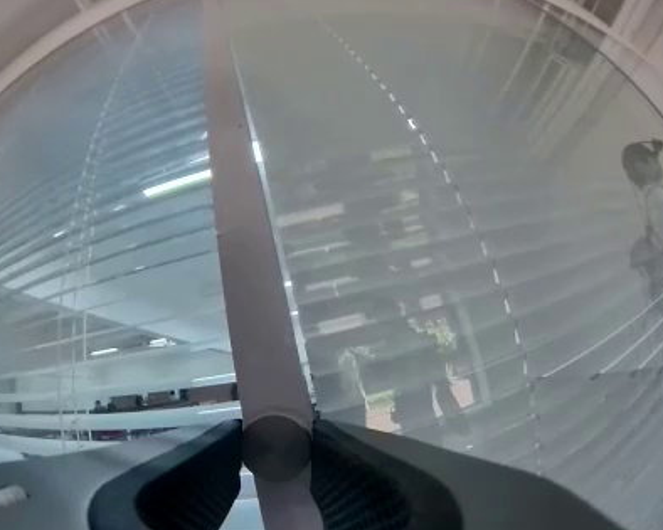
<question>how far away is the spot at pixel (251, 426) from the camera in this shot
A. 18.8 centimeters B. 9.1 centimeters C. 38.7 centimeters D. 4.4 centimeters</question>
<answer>B</answer>
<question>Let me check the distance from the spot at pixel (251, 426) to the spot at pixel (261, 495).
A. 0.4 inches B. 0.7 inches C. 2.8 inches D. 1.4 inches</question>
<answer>D</answer>
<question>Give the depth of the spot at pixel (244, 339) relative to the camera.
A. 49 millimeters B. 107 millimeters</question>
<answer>B</answer>
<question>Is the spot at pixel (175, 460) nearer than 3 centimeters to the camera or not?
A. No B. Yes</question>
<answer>A</answer>
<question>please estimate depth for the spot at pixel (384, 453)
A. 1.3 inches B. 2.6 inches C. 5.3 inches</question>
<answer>B</answer>
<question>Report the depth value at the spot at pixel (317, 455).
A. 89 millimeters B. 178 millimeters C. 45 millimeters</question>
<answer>A</answer>
